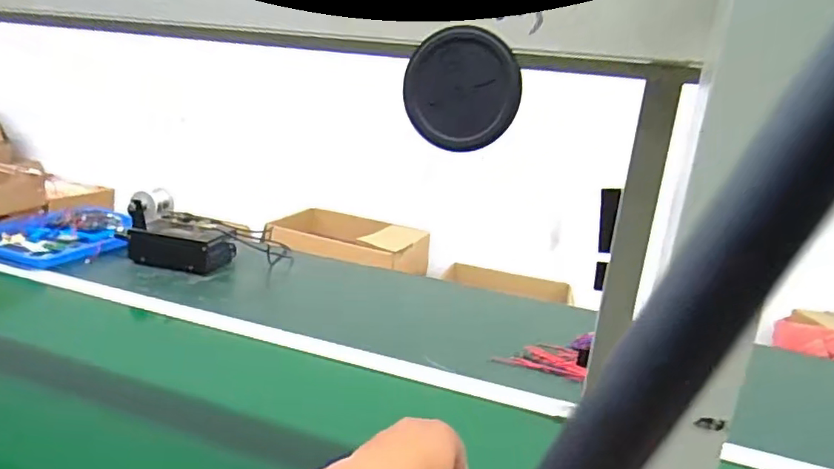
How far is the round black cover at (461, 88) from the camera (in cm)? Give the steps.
Edge pixels: (461, 25), (461, 152)
Physical span ≈ 6.6 cm
Span in pixels = 152 − 25 = 127 px
Focal length ≈ 550 px
Depth = focal length × physical span / span in pixels = 550 × 6.6 / 127 = 28.6 cm
